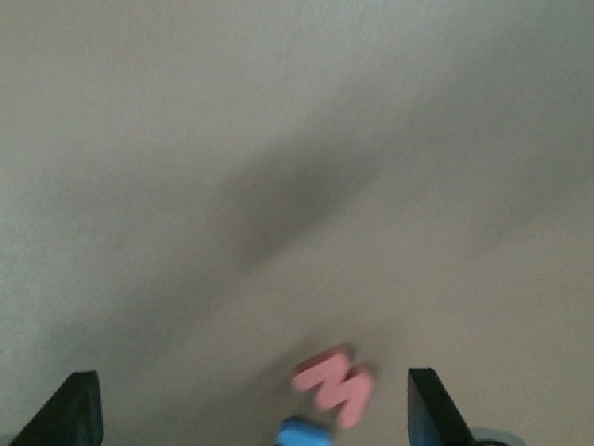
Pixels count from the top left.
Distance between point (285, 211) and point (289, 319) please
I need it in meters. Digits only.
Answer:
0.049
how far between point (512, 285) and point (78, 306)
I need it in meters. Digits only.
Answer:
0.191
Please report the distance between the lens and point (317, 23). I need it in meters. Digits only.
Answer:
0.205
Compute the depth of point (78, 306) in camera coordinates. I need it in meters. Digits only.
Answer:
0.226
